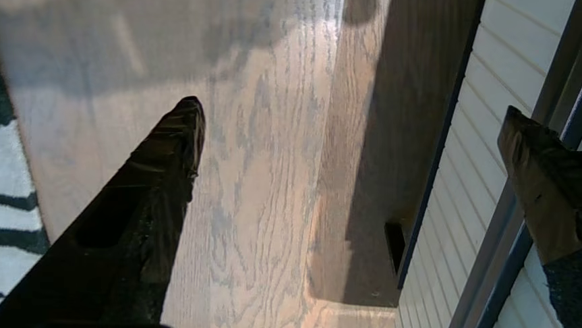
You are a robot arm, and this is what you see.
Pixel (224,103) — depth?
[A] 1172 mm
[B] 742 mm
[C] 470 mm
[C]
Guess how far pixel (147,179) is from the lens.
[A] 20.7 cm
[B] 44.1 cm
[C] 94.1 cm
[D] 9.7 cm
[D]
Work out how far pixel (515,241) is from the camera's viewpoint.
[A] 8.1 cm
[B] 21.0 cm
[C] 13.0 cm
[B]
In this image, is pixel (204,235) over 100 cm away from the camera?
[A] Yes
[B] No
[B]
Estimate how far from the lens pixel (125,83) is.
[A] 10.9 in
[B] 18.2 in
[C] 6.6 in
[B]
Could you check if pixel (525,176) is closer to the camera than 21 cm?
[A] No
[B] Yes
[B]
